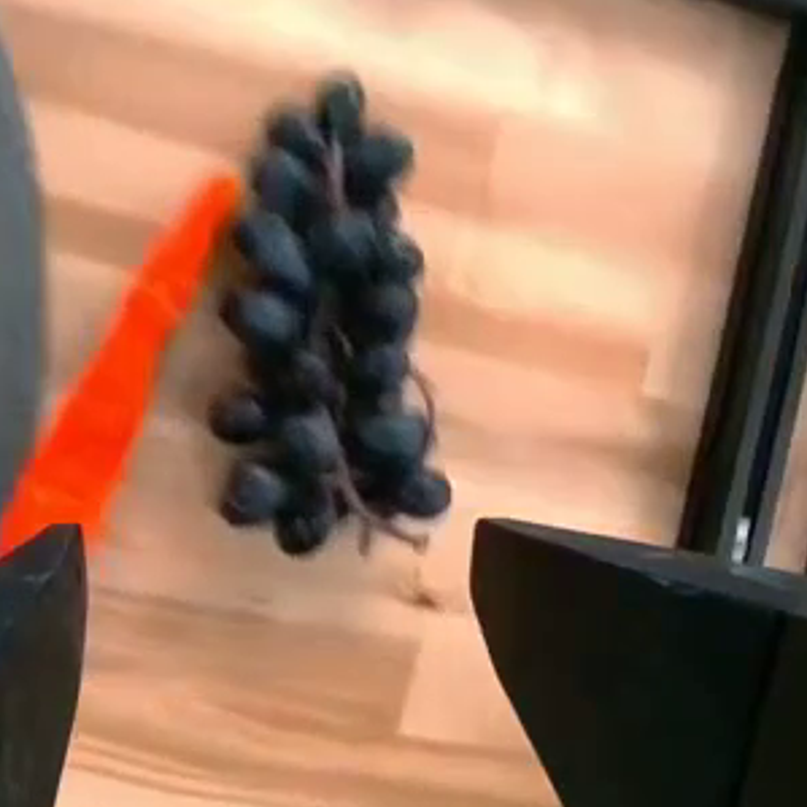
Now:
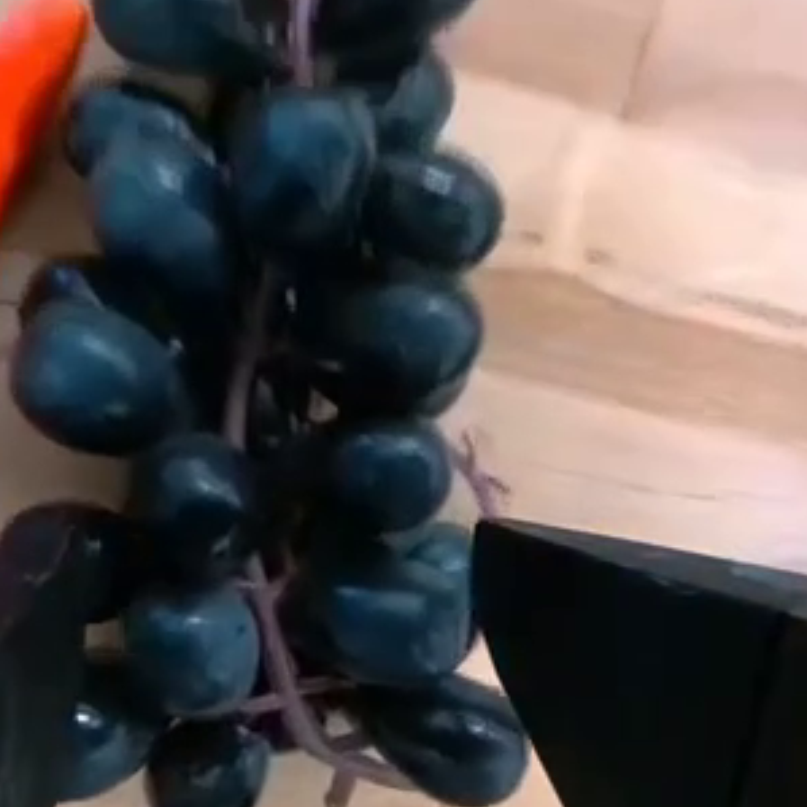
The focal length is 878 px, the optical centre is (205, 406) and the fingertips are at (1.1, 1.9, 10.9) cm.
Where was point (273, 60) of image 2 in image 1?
[333, 201]
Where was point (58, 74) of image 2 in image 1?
[227, 206]
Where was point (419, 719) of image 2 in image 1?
[407, 475]
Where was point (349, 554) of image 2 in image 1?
[373, 401]
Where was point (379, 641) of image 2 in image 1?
[383, 439]
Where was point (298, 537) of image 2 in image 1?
[343, 408]
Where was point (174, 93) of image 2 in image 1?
[284, 213]
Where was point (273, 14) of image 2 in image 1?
[324, 181]
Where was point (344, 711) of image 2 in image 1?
[370, 501]
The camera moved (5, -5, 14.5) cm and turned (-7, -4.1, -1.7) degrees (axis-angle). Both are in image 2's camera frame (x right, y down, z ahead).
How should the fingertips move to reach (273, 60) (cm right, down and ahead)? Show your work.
Same point in image 1: (333, 201)
Lens distortion: small
Without the rotation = (333, 201) rotated by (7, 4.1, 1.7) degrees = (412, 85)
Disparity in x = 412 - 273 = 139 px
Pixels from centre = 412 - 205 = 207 px
Depth = (focal length * move right - pixels from centre * move ahead) / disparity = (878 * 5 - 207 * 14.5) / 139 = (4390 - 3001.5) / 139 = 1388.5 / 139 = 10.0 cm
Right of the camera = (x - centre x) * depth / focal length = (273 - 205) * 10.0 / 878 = 0.8 cm
Down from the camera = (y - centre y) * depth / focal length = (60 - 406) * 10.0 / 878 = -3.9 cm
Offset = (right, down, depth) - fingertips = (0.8, -3.9, 10.0) - (1.1, 1.9, 10.9) = (-0.3, -5.8, -0.9) cm
Would closing now pinch that exact spot? no
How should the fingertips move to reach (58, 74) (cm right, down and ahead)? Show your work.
Same point in image 1: (227, 206)
Lens distortion: small
Without the rotation = (227, 206) rotated by (7, 4.1, 1.7) degrees = (300, 90)
Disparity in x = 300 - 58 = 242 px
Pixels from centre = 300 - 205 = 95 px
Depth = (focal length * move right - pixels from centre * move ahead) / disparity = (878 * 5 - 95 * 14.5) / 242 = (4390 - 1377.5) / 242 = 3012.5 / 242 = 12.4 cm
Right of the camera = (x - centre x) * depth / focal length = (58 - 205) * 12.4 / 878 = -2.1 cm
Down from the camera = (y - centre y) * depth / focal length = (74 - 406) * 12.4 / 878 = -4.7 cm
Offset = (right, down, depth) - fingertips = (-2.1, -4.7, 12.4) - (1.1, 1.9, 10.9) = (-3.2, -6.6, 1.5) cm
Would closing now pinch that exact spot? no
